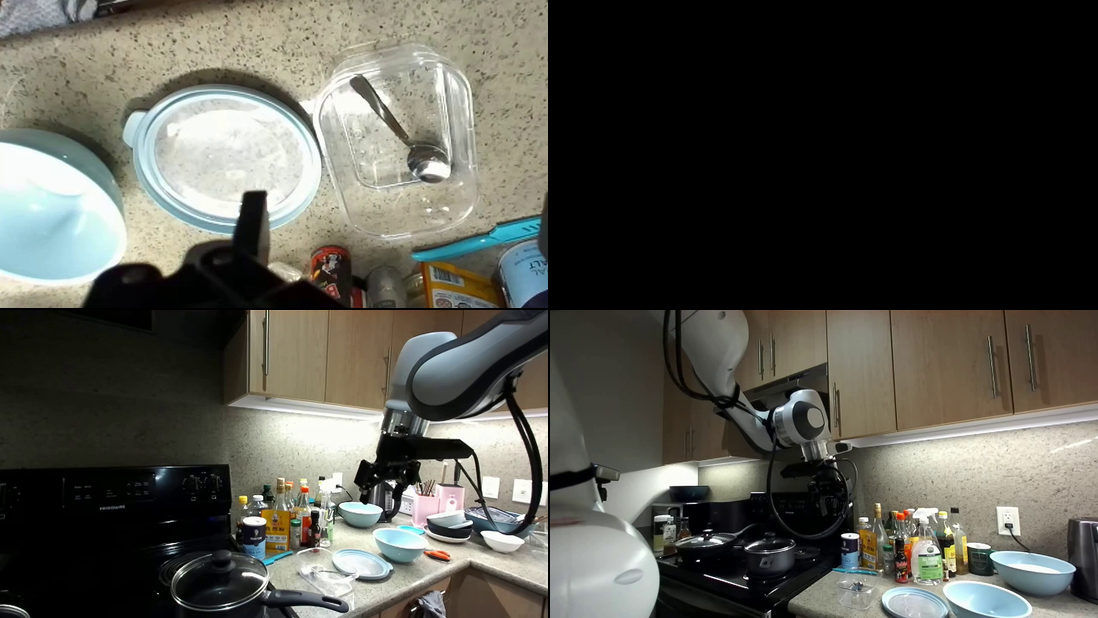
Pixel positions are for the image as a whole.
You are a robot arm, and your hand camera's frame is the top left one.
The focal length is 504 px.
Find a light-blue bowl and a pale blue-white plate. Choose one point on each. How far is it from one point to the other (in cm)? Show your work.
Light-blue bowl: pixel (22, 209), depth ≈ 52.0 cm
Pale blue-white plate: pixel (228, 149), depth ≈ 50.3 cm
Offset in the image plane ≈ 22.3 cm
Depth offset = 52.0 − 50.3 = 1.7 cm
Distance = √(offset in the image plane² + depth offset²) = √(22.3² + 1.7²) = 22.4 cm
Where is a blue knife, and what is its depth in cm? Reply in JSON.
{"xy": [476, 245], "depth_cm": 58.4}
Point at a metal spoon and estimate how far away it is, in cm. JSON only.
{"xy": [383, 108], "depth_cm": 41.4}
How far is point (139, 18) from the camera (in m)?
0.433
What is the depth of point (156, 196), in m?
0.526
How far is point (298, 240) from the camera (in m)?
0.592
